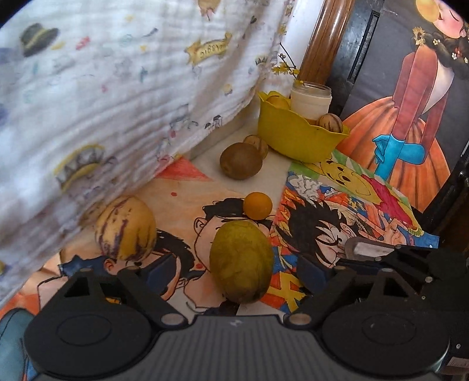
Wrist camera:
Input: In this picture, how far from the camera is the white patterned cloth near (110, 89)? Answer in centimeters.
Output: 9.0 cm.
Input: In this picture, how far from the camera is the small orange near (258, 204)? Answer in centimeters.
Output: 24.5 cm.
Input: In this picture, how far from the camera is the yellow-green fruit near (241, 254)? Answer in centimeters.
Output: 15.2 cm.
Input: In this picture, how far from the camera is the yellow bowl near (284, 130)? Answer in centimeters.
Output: 37.2 cm.
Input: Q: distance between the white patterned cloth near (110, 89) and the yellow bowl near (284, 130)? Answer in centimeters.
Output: 32.9 cm.
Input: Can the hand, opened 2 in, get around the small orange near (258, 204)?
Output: Yes.
